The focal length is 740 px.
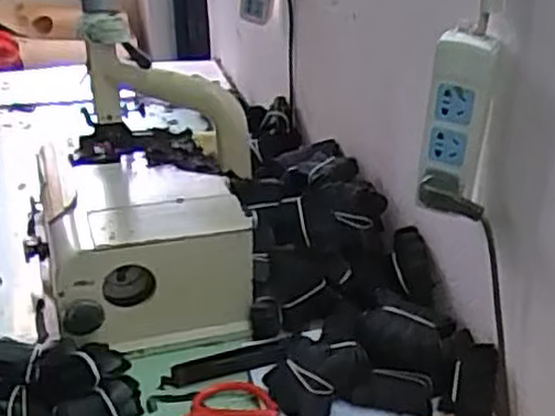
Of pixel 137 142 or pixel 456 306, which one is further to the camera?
pixel 137 142

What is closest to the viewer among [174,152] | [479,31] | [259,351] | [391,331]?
[479,31]

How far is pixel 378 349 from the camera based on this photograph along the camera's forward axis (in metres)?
0.751

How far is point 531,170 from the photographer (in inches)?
24.37

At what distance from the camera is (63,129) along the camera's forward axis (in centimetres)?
137.5

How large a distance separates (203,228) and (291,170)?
215 millimetres

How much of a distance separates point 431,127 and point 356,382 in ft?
0.917

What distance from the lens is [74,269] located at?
79.8 centimetres

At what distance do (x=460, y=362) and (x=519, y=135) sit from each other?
0.236 metres

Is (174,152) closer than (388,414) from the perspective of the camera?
No

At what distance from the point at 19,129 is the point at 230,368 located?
80.2 cm

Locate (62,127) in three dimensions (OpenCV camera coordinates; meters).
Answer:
(-0.389, -0.146, 1.377)

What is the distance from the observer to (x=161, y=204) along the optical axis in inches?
35.38

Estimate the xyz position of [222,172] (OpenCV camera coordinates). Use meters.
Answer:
(-0.070, -0.046, 0.963)

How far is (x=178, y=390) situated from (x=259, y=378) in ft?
0.290

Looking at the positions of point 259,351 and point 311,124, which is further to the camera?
point 311,124

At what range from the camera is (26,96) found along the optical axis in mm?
1507

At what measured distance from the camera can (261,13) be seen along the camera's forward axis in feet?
4.060

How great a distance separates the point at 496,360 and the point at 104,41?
0.594 meters

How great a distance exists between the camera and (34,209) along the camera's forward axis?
1.127 meters

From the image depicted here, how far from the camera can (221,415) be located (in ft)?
2.518

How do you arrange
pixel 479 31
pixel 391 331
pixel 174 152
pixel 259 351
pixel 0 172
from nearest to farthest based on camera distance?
pixel 479 31
pixel 391 331
pixel 259 351
pixel 174 152
pixel 0 172

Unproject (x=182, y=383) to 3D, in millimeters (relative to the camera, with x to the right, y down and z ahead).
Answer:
(-104, 193, 815)
